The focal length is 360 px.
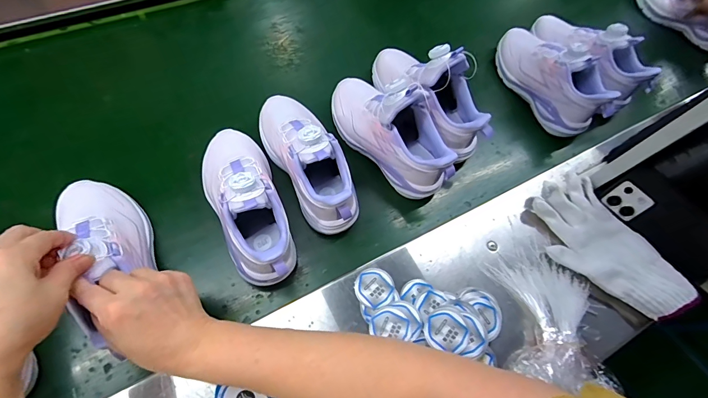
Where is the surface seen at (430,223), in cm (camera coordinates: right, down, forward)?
(11.0, 3.5, 51.2)

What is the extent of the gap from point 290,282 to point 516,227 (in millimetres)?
320

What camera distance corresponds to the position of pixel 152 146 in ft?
1.67

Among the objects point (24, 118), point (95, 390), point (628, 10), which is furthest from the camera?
point (628, 10)

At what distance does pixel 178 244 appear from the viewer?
464mm

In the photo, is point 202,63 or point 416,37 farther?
point 416,37

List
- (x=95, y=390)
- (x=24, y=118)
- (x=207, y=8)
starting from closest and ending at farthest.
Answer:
1. (x=95, y=390)
2. (x=24, y=118)
3. (x=207, y=8)

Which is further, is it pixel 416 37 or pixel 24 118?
pixel 416 37

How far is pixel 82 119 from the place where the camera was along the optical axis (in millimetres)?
511

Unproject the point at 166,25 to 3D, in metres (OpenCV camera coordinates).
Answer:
(-0.319, -0.295, 0.605)

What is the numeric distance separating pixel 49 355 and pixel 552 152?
0.77 m

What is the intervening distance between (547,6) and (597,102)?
0.53 m

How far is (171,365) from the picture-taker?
0.31m

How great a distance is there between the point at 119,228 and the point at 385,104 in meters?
0.35

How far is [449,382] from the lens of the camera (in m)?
0.27

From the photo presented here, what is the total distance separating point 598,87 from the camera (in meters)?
0.57

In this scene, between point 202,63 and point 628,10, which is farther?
point 628,10

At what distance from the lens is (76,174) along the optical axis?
47.6 centimetres

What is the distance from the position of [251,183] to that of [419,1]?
585 mm

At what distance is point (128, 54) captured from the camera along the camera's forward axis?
57.2cm

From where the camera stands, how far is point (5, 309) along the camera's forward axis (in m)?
0.25

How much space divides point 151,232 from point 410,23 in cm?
60.8

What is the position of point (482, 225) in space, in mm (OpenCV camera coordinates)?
(178, 36, 495)
